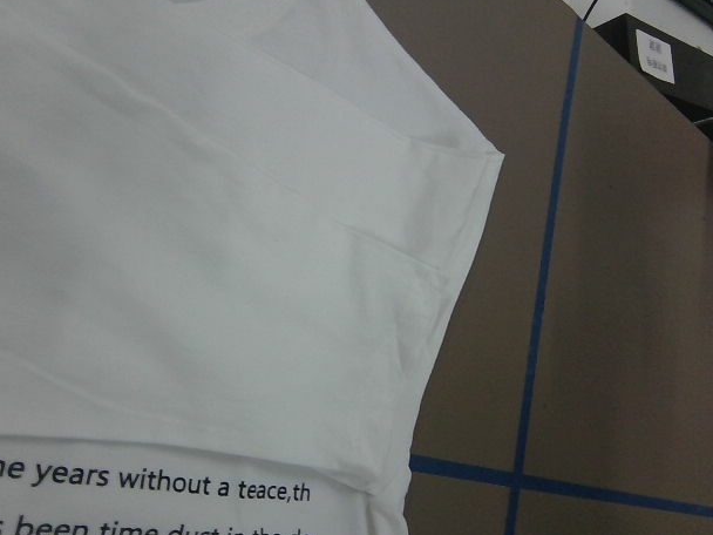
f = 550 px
Input: How far from the camera would you say the spot at pixel (x=514, y=121) is?
Output: Approximately 42.5 cm.
Input: Please tell me the depth of the spot at pixel (x=491, y=482) as seen from the camera.
Output: The depth is 37.7 cm.
Input: The spot at pixel (x=644, y=150) — depth?
Output: The camera is 53.9 cm from the spot at pixel (x=644, y=150).
Input: I'd like the distance from the camera to the spot at pixel (x=653, y=9).
Output: 79.1 cm.
Input: Range to the spot at pixel (x=590, y=244)?
Output: 47.1 cm from the camera.
